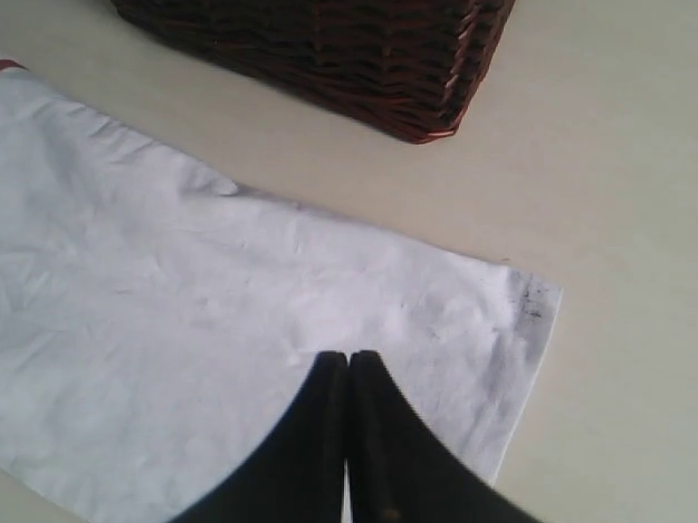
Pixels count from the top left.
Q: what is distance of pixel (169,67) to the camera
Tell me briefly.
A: 41.2 cm from the camera.
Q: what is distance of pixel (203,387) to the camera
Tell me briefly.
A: 33.4 cm from the camera.
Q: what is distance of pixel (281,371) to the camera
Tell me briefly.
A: 33.7 cm from the camera.
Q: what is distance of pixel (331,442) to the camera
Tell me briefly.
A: 8.3 cm from the camera.
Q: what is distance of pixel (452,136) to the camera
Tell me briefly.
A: 39.1 cm from the camera.
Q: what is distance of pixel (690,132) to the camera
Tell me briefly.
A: 39.0 cm from the camera.
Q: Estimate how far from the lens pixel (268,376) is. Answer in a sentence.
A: Pixel (268,376) sits about 33.6 cm away.
